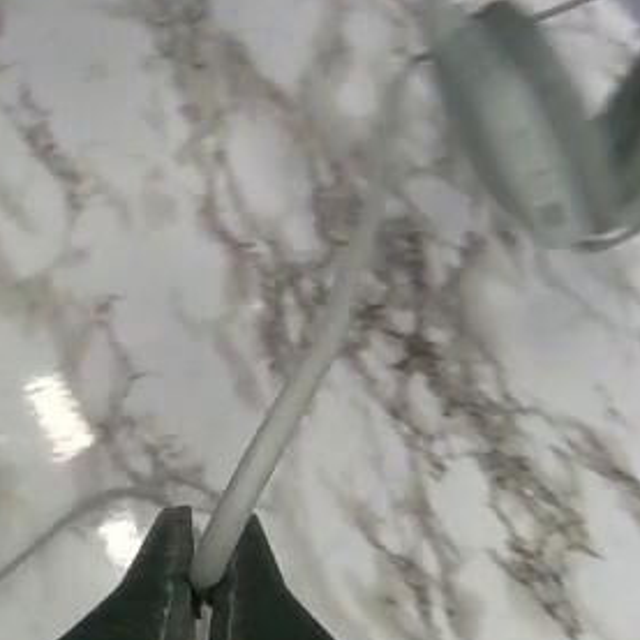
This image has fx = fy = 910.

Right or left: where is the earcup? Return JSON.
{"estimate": "right"}
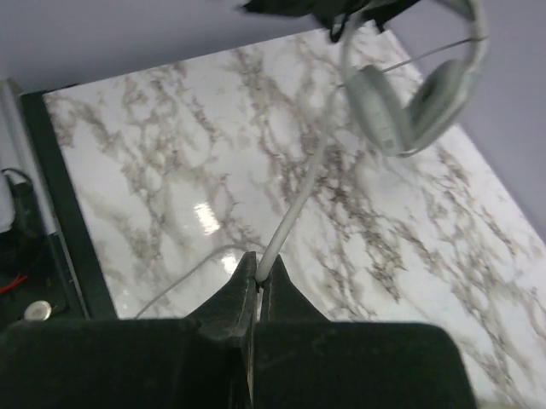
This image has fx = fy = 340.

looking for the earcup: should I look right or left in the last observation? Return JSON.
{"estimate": "right"}
